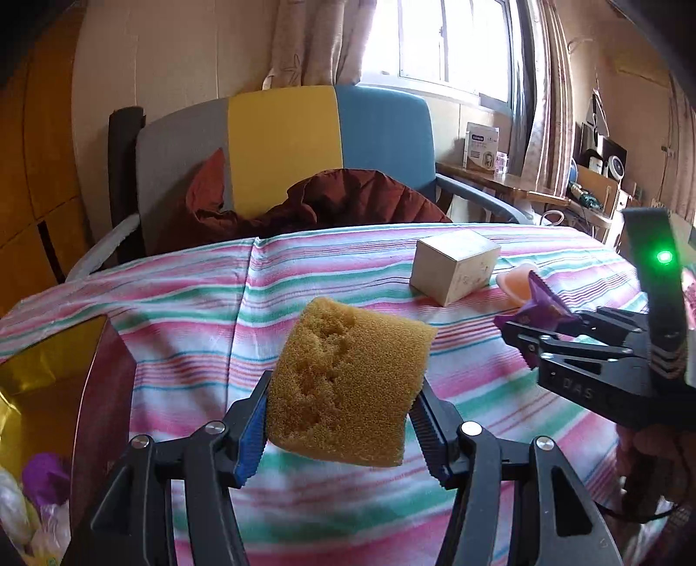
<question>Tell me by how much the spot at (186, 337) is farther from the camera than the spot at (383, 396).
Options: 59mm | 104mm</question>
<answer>104mm</answer>
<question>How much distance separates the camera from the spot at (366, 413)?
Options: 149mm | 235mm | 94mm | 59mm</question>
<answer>94mm</answer>
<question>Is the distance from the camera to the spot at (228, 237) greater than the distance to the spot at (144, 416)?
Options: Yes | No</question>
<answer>Yes</answer>
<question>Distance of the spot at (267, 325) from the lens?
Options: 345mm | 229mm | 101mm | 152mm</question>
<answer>229mm</answer>
